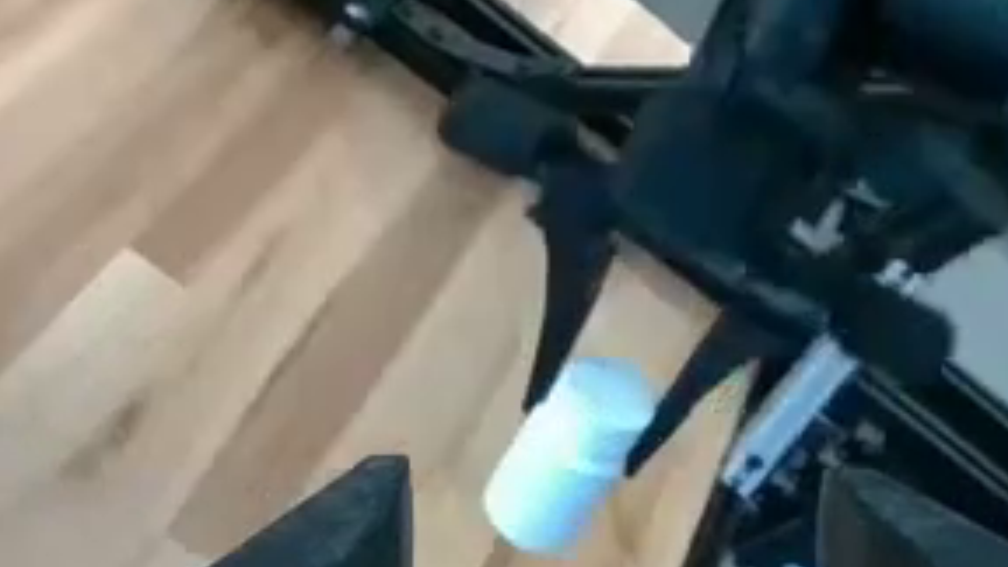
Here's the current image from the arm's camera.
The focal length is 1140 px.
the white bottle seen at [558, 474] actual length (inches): 3.3
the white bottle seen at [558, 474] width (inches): 1.6
